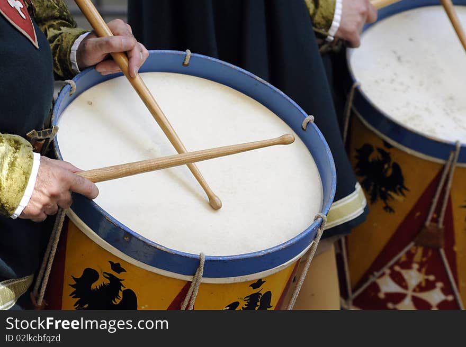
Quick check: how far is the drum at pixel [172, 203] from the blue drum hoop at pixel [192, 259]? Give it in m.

~0.113 m

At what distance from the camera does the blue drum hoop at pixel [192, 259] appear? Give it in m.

~1.187 m

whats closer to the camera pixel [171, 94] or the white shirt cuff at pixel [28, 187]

The white shirt cuff at pixel [28, 187]

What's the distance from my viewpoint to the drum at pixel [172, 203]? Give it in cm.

~127.0 cm

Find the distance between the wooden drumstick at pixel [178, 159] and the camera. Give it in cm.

~121.1 cm

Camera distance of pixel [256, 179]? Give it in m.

~1.345 m

